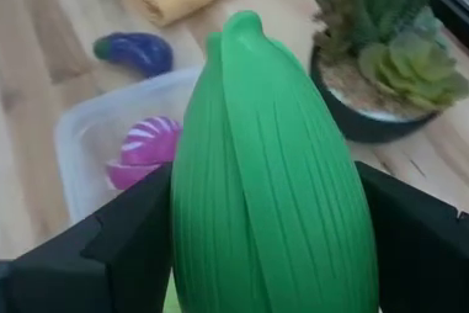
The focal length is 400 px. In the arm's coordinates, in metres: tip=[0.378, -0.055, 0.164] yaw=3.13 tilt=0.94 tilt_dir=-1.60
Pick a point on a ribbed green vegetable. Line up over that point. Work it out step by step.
Ribbed green vegetable: pixel (267, 191)
Going straight down, the gripper lands at: (262, 177)
Error right in the image ≈ -0.004 m
Error up in the image ≈ -0.016 m
Image right, in the arm's axes = (cos(yaw), sin(yaw)) = (cos(3.13), sin(3.13)) = (-1.000, 0.012)
Image up, in the arm's axes = (-sin(yaw), cos(yaw)) = (-0.012, -1.000)
Move = error right × image right + error up × image up = -0.004 × (-1.000, 0.012) + (-0.016) × (-0.012, -1.000) = (0.004, 0.016) m
New position = tip + move = (0.378, -0.055) + (0.004, 0.016) = (0.382, -0.039) m
Distance to move = √(0.004² + 0.016²) = 0.016 m
Lined up before moving (within 0.02 m)? 0.016 < 0.02, so yes
